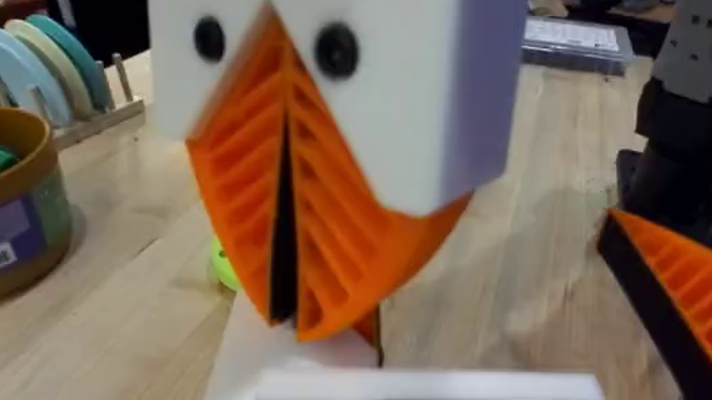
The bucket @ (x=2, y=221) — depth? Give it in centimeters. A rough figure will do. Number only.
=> 34
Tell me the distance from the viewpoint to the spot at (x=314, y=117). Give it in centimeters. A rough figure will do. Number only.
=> 12
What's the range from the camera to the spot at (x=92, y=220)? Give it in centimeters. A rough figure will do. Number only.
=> 45
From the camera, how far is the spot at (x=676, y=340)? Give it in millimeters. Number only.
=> 173
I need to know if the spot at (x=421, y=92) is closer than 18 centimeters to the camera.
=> Yes
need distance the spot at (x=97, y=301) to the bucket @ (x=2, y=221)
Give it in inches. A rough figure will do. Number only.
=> 3
